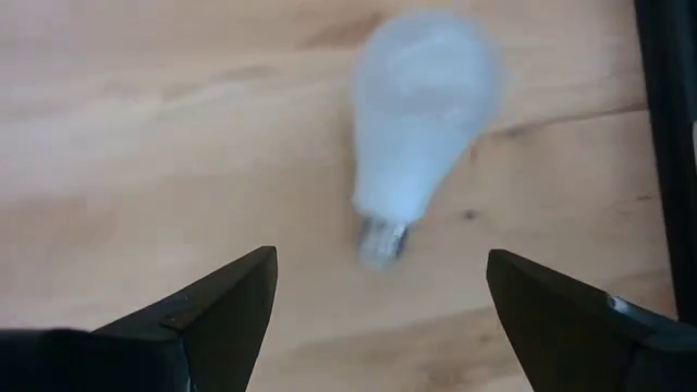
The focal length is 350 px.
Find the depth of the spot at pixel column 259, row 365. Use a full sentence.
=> From the viewpoint of this photo, the spot at pixel column 259, row 365 is 16.1 cm away.
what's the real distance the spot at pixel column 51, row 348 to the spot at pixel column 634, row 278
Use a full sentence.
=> Going straight from the spot at pixel column 51, row 348 to the spot at pixel column 634, row 278 covers 23.5 cm.
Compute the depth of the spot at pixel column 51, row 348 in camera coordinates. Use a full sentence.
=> Judging by eye, the spot at pixel column 51, row 348 is 3.4 cm from the camera.
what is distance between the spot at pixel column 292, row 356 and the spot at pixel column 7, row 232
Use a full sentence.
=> The direct distance between the spot at pixel column 292, row 356 and the spot at pixel column 7, row 232 works out to 13.4 cm.
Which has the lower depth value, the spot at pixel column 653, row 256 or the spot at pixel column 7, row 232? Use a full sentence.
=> The spot at pixel column 653, row 256 and the spot at pixel column 7, row 232 differ in depth, and the closer of them is the spot at pixel column 7, row 232.
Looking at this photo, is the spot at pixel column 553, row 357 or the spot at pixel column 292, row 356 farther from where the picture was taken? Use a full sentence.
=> Measured from the camera, the farther of the spot at pixel column 553, row 357 and the spot at pixel column 292, row 356 is the spot at pixel column 292, row 356.
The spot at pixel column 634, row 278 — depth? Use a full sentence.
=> The spot at pixel column 634, row 278 lies at roughly 18.3 cm from the camera.
